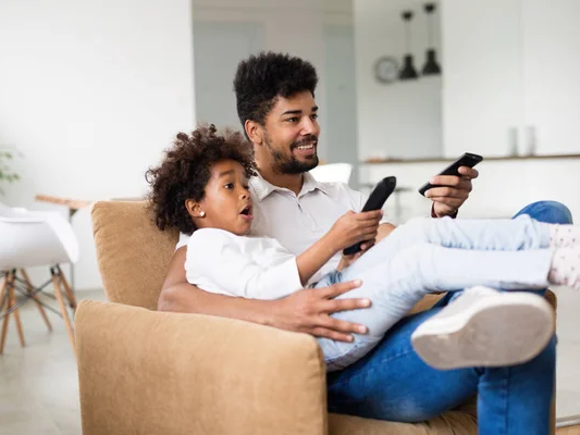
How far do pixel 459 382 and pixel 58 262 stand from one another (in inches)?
126

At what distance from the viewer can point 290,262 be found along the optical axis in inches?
63.0

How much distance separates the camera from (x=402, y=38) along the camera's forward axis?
10.4m

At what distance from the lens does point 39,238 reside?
4.07 m

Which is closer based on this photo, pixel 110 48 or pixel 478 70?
pixel 110 48

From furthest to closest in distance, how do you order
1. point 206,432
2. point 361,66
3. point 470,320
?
point 361,66 > point 206,432 > point 470,320

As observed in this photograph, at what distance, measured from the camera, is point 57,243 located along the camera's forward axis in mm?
4119

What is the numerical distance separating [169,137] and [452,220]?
556 cm

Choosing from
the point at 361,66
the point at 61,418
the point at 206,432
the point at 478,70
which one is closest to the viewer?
the point at 206,432

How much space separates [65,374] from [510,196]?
4648 millimetres

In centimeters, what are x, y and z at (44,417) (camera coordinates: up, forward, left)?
(-78, 308, 96)

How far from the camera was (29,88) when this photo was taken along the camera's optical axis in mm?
6413

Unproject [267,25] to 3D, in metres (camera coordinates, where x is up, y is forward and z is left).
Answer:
(2.20, 9.10, 0.26)

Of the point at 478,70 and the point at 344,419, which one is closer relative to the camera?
the point at 344,419

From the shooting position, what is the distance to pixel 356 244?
1.69 metres

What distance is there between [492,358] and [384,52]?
378 inches

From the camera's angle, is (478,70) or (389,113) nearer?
(478,70)

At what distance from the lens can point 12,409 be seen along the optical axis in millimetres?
3217

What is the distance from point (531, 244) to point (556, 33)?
20.8 ft

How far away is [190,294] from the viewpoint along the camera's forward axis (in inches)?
67.0

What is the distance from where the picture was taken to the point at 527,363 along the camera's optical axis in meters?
1.32

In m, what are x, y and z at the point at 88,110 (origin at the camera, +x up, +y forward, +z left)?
(0.89, 6.58, 1.68)

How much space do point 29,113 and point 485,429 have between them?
18.9ft
